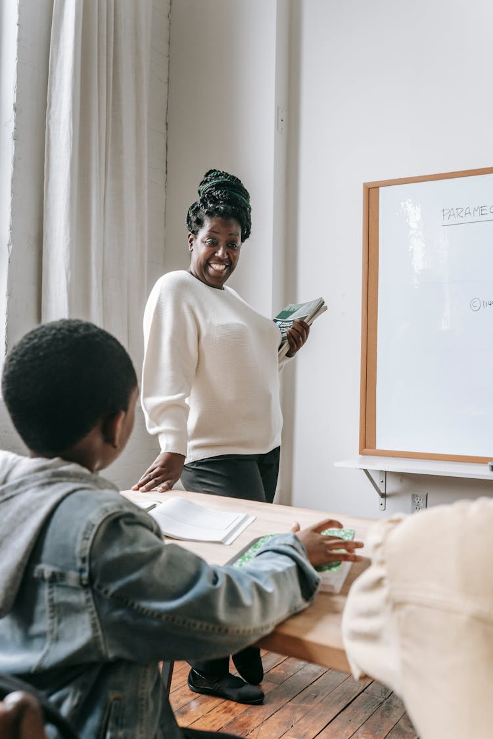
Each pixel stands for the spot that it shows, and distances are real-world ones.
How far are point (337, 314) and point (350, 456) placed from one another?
0.60m

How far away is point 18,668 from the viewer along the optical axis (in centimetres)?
72

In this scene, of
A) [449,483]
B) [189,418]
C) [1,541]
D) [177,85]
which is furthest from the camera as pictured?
[177,85]

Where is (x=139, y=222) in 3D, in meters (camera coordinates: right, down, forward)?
(-0.46, -0.63, 2.80)

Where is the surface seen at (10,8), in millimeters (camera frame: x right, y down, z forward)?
(-865, -1324, 2406)

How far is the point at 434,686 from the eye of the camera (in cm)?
61

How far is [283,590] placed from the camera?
0.87 meters

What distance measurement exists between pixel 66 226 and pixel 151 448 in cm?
109

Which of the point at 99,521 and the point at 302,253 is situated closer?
the point at 99,521

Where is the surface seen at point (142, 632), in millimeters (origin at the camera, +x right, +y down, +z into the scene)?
(-113, 289, 720)

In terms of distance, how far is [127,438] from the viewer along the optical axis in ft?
2.87

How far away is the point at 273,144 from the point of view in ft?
9.46

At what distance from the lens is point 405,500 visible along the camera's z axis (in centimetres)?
263

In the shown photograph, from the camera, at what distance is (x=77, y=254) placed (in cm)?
253

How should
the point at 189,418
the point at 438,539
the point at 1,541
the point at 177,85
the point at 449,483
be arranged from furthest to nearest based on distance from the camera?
the point at 177,85, the point at 449,483, the point at 189,418, the point at 1,541, the point at 438,539

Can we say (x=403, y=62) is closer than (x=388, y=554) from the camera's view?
No

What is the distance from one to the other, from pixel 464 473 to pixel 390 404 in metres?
0.44

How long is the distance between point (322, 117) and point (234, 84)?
1.46 feet

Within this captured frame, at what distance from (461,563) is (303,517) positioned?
2.58 ft

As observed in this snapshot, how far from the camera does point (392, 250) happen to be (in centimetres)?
264

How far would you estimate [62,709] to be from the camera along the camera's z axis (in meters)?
0.73

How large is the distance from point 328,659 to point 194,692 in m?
1.37

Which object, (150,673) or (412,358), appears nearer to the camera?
(150,673)
